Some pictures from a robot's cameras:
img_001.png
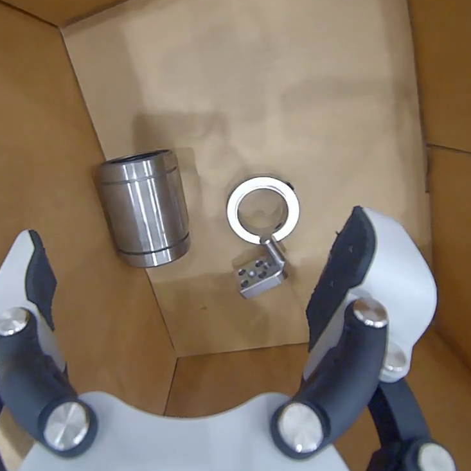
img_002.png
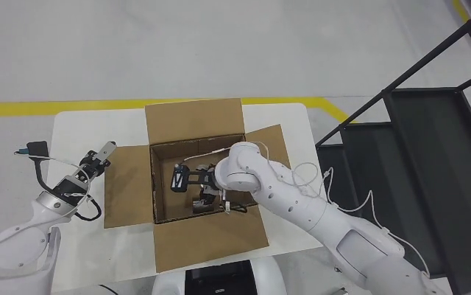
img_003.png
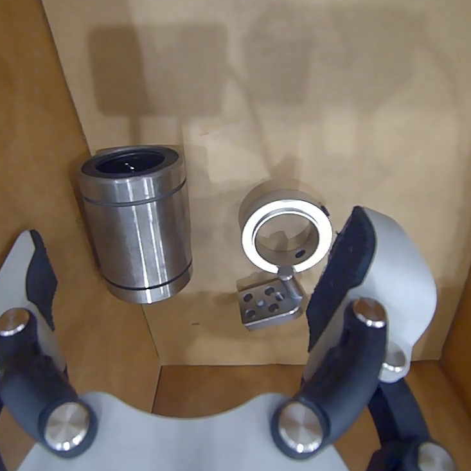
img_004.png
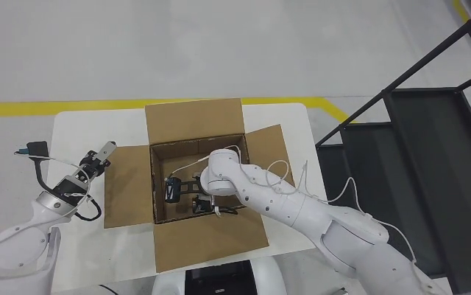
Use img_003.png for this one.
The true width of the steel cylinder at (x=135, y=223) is 0.049 m.
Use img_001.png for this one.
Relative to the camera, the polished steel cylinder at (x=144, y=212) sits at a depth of 0.188 m.
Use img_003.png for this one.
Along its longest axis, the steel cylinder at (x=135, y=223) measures 0.081 m.
